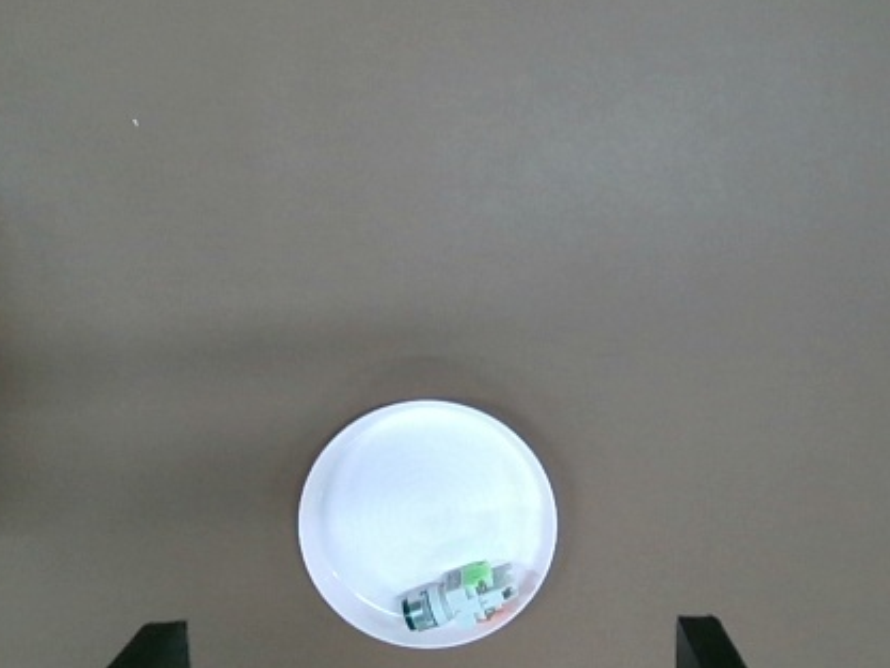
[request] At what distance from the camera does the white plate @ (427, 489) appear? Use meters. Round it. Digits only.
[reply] 0.59
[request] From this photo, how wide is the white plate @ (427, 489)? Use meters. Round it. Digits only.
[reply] 0.18
